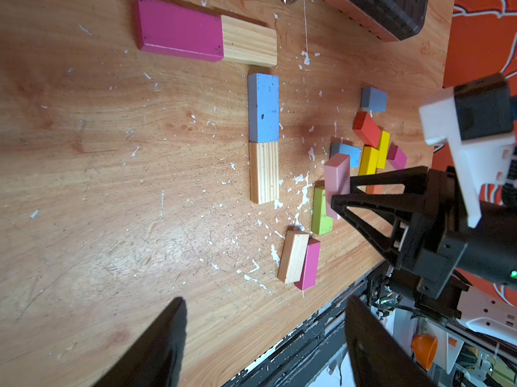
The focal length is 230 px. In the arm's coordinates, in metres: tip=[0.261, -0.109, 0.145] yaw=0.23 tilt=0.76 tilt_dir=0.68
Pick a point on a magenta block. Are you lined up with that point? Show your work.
Magenta block: at (179, 30)
Spot straight below the gripper: (168, 224)
Gap right in the picture ~ 0.013 m
Gap up in the picture ~ 0.137 m
Picture right, in the arm's axes = (cos(yaw), sin(yaw)) = (cos(0.23), sin(0.23)) = (0.974, 0.228)
Picture up, in the arm's axes = (-sin(yaw), cos(yaw)) = (-0.228, 0.974)
Move = gap right * picture right + gap up * picture up = 0.013 * (0.974, 0.228) + 0.137 * (-0.228, 0.974) = (-0.019, 0.136) m
Target = tip + move = (0.261, -0.109) + (-0.019, 0.136) = (0.242, 0.027) m
Length of the move = sqrt((-0.019)**2 + 0.136**2) = 0.137 m
Lined up (within 0.02 m)? 0.137 >= 0.02, so no
